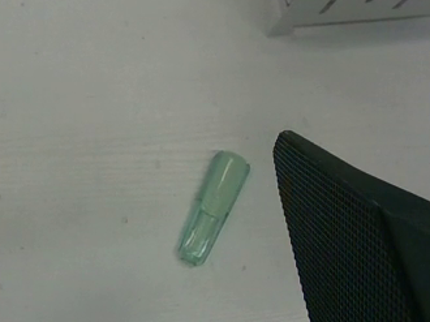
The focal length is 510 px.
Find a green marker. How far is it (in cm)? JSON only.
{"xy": [214, 206], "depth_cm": 36.2}
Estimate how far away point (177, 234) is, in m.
0.365
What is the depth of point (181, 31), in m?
0.417
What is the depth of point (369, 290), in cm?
9.0
